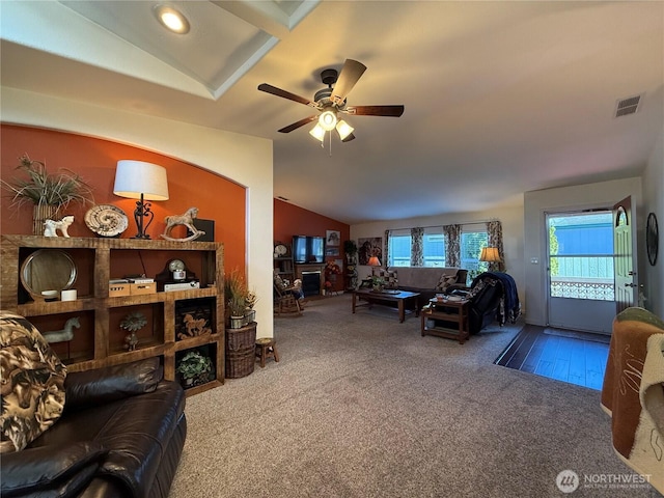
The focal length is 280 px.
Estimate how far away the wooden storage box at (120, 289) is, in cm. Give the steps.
Endpoints: (108, 290), (130, 290)
Physical size ~ 17.6 cm
Size in pixels = 130 - 108 = 22 px
Distance = focal length * physical size / size in pixels = 280 * 17.6 / 22 = 224.0 cm
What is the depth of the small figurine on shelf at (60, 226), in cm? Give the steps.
Endpoints: (44, 222), (73, 221)
Physical size ~ 21.4 cm
Size in pixels = sqrt((73 - 44)**2 + (222 - 221)**2) = 29 px
Distance = focal length * physical size / size in pixels = 280 * 21.4 / 29 = 206.6 cm
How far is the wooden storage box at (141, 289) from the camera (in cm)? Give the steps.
Endpoints: (129, 289), (156, 288)
Physical size ~ 22.6 cm
Size in pixels = sqrt((156 - 129)**2 + (289 - 288)**2) = 27 px
Distance = focal length * physical size / size in pixels = 280 * 22.6 / 27 = 234.4 cm
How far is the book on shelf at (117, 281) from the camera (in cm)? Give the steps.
Endpoints: (109, 282), (128, 281)
Physical size ~ 16.2 cm
Size in pixels = sqrt((128 - 109)**2 + (282 - 281)**2) = 19 px
Distance = focal length * physical size / size in pixels = 280 * 16.2 / 19 = 238.7 cm
